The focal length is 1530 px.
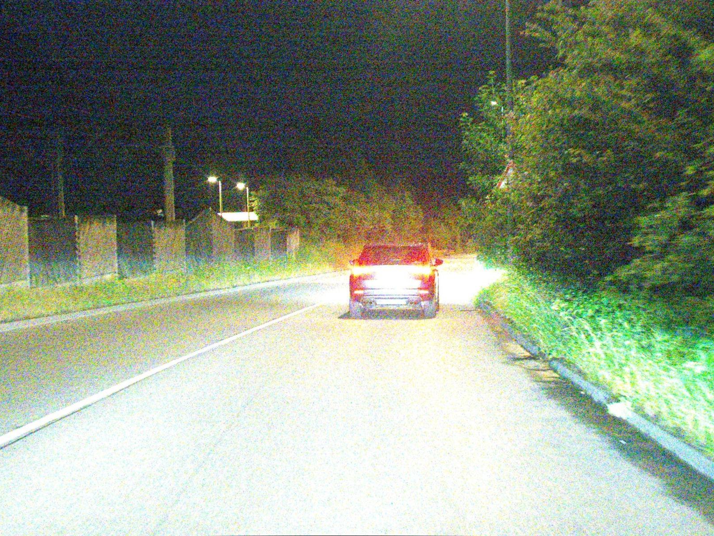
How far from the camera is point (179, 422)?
12.9 metres

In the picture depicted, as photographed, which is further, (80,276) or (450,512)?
(80,276)

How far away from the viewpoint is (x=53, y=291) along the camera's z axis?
1185 inches

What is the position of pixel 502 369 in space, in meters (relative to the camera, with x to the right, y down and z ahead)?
(1.80, 1.24, 18.90)

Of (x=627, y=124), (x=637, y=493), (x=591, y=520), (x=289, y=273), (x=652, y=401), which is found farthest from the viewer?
(x=289, y=273)

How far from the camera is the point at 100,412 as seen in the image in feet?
44.9

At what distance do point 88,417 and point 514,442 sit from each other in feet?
12.6

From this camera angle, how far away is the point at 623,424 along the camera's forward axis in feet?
43.6

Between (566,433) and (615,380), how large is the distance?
2.57 meters

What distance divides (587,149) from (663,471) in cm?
666

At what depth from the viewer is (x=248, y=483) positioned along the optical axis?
381 inches

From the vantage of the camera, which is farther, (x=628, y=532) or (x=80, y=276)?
(x=80, y=276)

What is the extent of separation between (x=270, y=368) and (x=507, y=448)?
725 centimetres

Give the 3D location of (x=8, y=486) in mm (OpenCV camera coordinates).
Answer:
(-2157, 1340, 9437)

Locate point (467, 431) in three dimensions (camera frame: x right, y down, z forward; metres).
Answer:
(0.90, 1.32, 12.44)

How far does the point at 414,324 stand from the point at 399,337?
3851 millimetres

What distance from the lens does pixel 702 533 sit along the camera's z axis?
322 inches

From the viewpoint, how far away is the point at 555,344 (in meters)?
20.0

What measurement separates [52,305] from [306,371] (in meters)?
12.5

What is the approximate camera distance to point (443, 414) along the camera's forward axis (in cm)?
1370

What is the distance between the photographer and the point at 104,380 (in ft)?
55.7

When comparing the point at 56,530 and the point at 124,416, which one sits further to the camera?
the point at 124,416

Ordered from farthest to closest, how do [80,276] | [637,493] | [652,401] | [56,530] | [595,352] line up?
[80,276], [595,352], [652,401], [637,493], [56,530]
